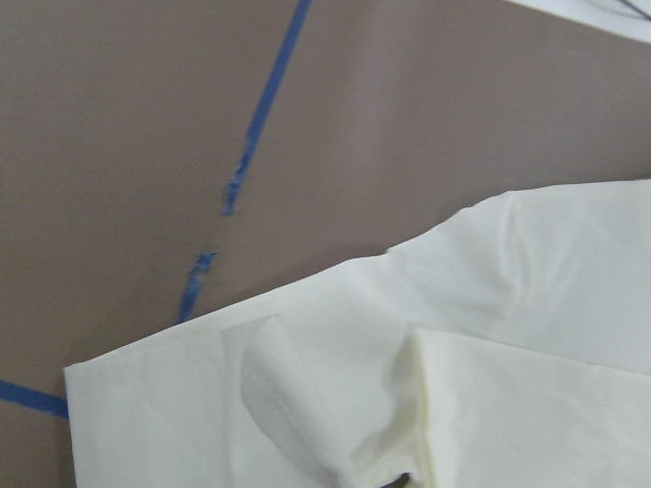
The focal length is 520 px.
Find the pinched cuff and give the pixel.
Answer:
(295, 414)

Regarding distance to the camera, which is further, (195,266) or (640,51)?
(640,51)

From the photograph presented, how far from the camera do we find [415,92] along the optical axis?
0.41m

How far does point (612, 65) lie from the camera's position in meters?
0.44

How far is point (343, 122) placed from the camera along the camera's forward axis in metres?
0.39

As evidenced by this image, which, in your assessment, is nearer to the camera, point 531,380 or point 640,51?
point 531,380

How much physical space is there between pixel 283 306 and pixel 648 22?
1.846 ft

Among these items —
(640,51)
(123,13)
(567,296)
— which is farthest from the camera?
(640,51)

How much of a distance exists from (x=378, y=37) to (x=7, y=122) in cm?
28.5

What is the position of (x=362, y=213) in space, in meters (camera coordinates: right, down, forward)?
(0.026, -0.022, 0.367)

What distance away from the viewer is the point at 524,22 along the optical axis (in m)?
0.45

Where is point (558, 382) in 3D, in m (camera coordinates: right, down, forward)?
(0.153, 0.091, 0.341)

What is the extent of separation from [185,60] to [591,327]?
35.2 centimetres

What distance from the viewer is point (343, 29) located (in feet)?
1.38

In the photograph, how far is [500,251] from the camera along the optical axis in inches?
14.54

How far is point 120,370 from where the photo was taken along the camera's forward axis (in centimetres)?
31.0

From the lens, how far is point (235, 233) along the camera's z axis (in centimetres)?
35.0

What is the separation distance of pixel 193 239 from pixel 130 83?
13.2 cm
